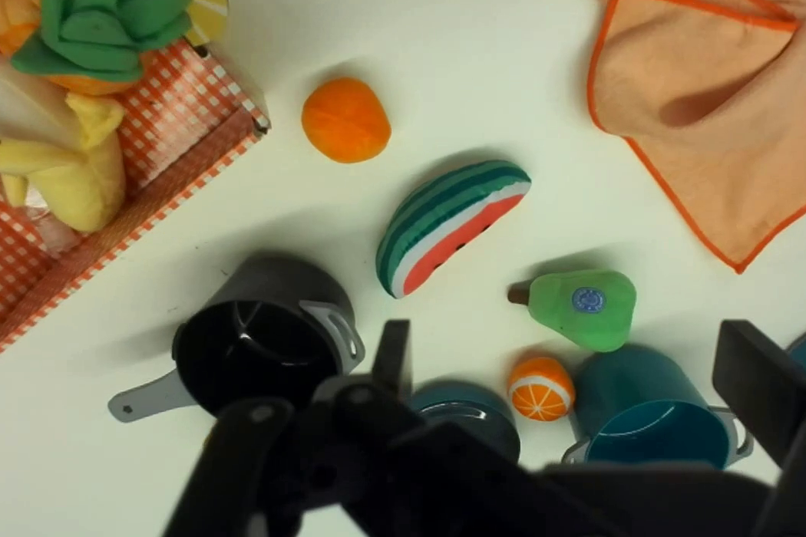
true distance the watermelon plushie at 455,221 to the orange slice toy at 541,390: 17.8 cm
distance from the green pear toy at 586,307 to the black pot at 285,282: 21.7 cm
grip width for the orange ball at 346,119: 5.2 cm
the orange slice toy at 541,390 width (real): 5.4 cm
farther of the orange ball at 346,119 and the green pear toy at 586,307: the green pear toy
camera depth of the orange slice toy at 541,390: 47.3 cm
